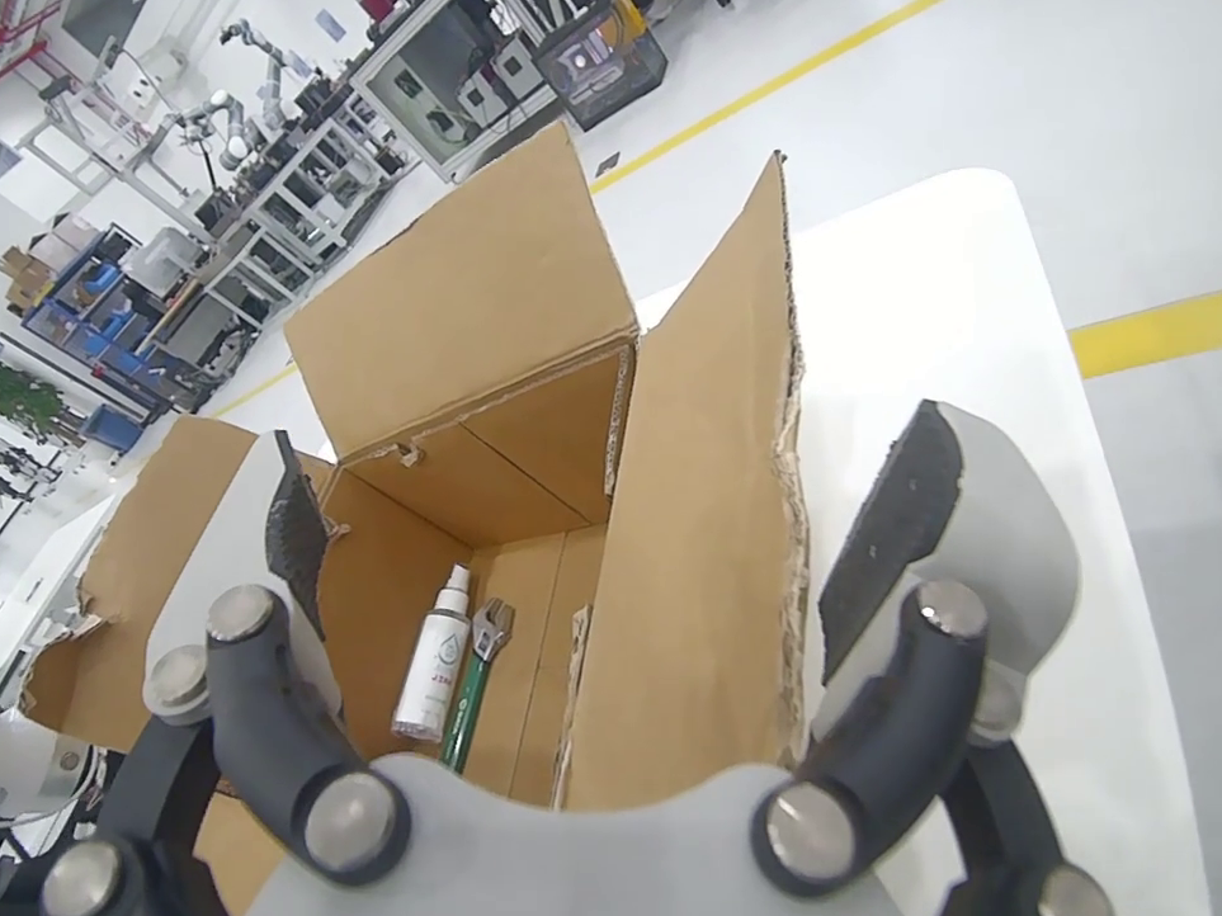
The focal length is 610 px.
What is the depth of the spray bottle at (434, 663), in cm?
45.2
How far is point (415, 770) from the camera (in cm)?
6.2
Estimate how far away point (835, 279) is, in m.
0.474
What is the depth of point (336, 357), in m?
0.443
